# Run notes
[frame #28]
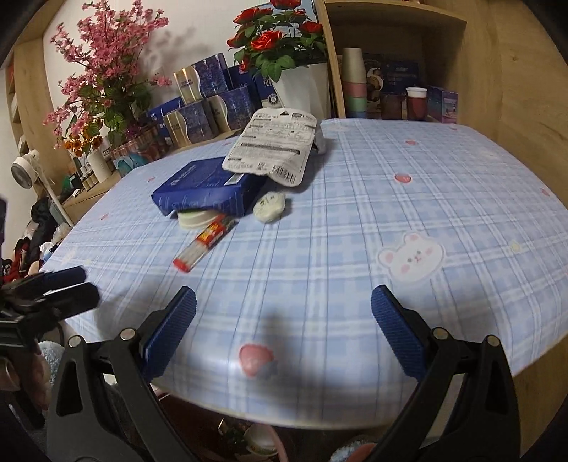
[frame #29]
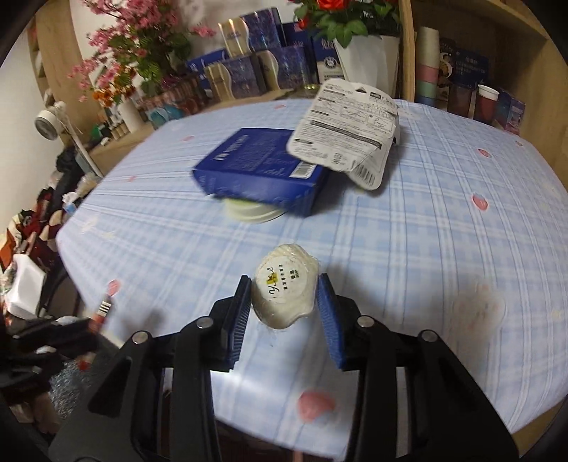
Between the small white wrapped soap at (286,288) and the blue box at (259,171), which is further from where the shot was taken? The blue box.
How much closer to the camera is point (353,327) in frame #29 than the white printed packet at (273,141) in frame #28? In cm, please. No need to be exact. 22 centimeters.
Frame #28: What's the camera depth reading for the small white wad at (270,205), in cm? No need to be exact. 24 centimeters.
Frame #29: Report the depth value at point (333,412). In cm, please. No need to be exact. 10 centimeters.
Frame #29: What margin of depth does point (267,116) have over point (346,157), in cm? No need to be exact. 22 centimeters.
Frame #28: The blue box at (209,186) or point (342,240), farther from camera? The blue box at (209,186).
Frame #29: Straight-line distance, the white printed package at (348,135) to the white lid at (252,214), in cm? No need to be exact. 13 centimeters.
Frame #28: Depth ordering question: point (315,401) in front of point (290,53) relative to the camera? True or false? True.
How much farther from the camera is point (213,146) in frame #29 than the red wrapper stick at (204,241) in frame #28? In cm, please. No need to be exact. 16 centimeters.
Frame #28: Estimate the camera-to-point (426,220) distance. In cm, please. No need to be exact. 19 centimeters.
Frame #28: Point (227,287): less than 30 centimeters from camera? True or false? True.
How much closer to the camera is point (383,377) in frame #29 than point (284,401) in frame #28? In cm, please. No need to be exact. 6 centimeters.
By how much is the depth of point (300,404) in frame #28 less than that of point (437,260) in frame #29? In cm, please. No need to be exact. 5 centimeters.
